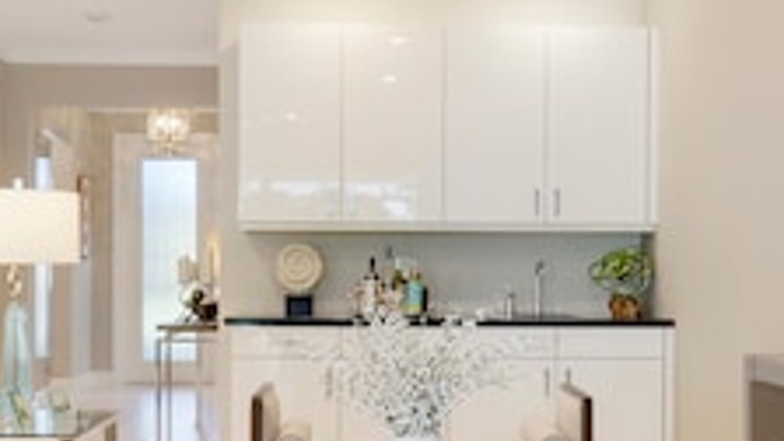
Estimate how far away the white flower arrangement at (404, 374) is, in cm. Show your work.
Endpoints: (324, 372), (504, 372)
Physical span ≈ 36.8 cm
Span in pixels = 504 - 324 = 180 px
Focal length ≈ 1090 px
Depth = focal length · physical span / span in pixels = 1090 · 36.8 / 180 = 222.8 cm
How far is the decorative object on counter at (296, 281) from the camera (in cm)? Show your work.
Endpoints: (299, 241), (299, 321)
Physical span ≈ 41.2 cm
Span in pixels = 321 - 241 = 80 px
Depth = focal length · physical span / span in pixels = 1090 · 41.2 / 80 = 561.4 cm
